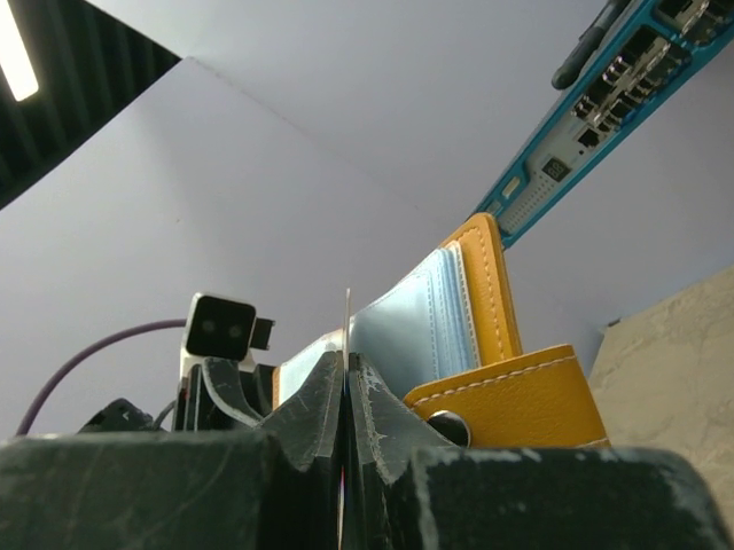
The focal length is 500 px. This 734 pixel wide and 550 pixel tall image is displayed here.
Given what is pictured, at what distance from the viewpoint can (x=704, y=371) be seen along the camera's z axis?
1.840ft

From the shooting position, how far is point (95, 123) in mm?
2084

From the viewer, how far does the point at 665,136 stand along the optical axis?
1.939 ft

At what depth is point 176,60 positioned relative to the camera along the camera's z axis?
2.339 meters

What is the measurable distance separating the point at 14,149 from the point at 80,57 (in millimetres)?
425

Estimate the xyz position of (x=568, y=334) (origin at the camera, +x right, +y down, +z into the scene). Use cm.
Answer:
(35.3, 10.4, 88.1)

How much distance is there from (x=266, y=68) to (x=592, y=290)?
65.9 cm

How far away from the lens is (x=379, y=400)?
0.101 metres

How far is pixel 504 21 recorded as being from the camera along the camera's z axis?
0.585 meters

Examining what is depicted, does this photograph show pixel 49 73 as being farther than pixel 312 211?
Yes

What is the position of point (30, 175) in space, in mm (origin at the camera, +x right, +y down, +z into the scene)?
(-1321, -389, 1906)

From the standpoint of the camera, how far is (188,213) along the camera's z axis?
2.561ft

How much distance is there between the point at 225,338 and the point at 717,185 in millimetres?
599

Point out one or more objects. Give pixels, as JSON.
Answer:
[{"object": "thin credit card", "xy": [346, 322]}]

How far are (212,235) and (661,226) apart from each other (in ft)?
2.122

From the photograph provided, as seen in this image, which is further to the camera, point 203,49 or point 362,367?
point 203,49

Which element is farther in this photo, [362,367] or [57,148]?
[57,148]

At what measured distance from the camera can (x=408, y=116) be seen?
2.497 ft
